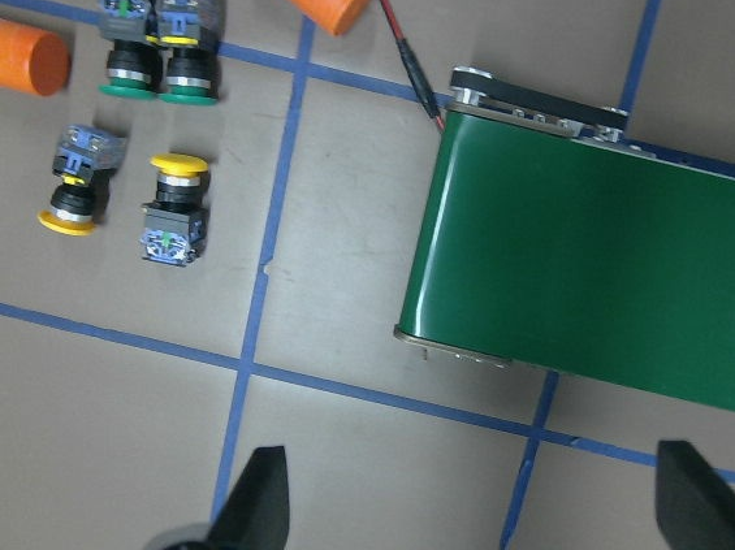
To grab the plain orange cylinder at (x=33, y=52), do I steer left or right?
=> left
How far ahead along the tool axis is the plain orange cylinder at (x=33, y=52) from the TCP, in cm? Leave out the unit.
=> 26.9
